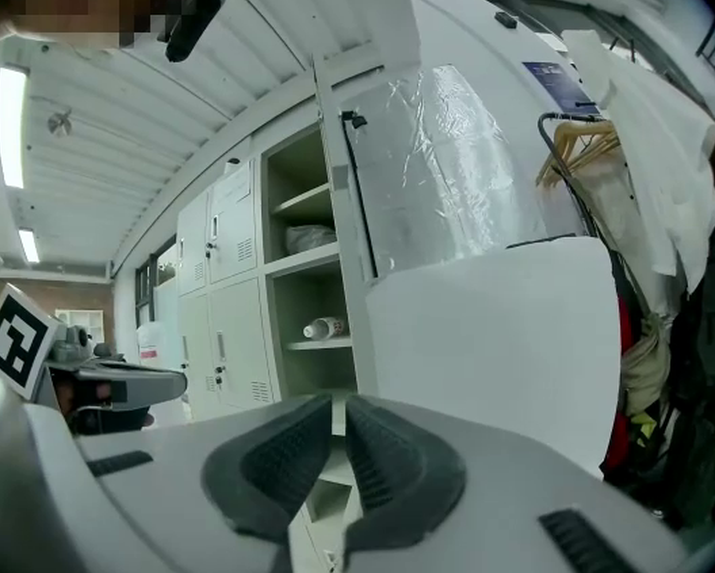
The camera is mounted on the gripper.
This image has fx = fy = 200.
The z-distance from the camera to the spot at 305,306 is 72.8 cm.
Ranking the spot at 169,277 and the spot at 421,356 by depth, the farther comes out as the spot at 169,277.
Between the spot at 272,111 and the spot at 477,145, the lens is nearest to the spot at 477,145.
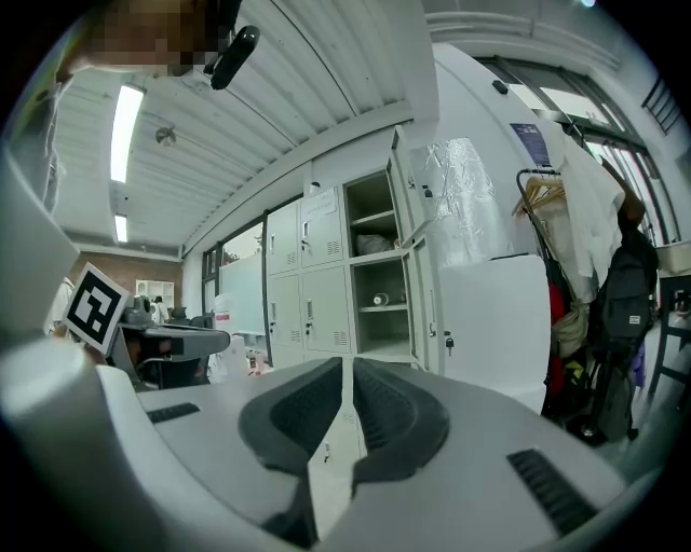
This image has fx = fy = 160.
The z-distance from the camera to the spot at 319,283 is 83.8 cm.
Ranking the spot at 217,238 and the spot at 332,217 by depth, the farther comes out as the spot at 217,238.
Between the spot at 295,319 and the spot at 417,167, the lens is nearest to the spot at 417,167.
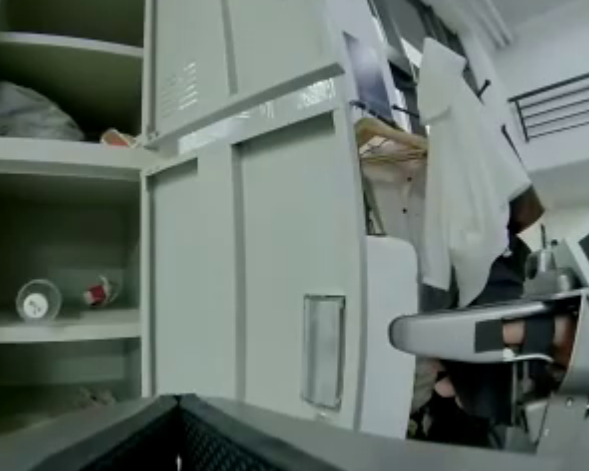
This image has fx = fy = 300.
The z-distance from the camera to the spot at 320,96 is 26.5 cm.
Ranking the spot at 390,194 and the spot at 96,38 by depth, the farther comes out as the spot at 390,194.
Between the spot at 404,360 and the spot at 180,74, the lens is nearest to the spot at 180,74.
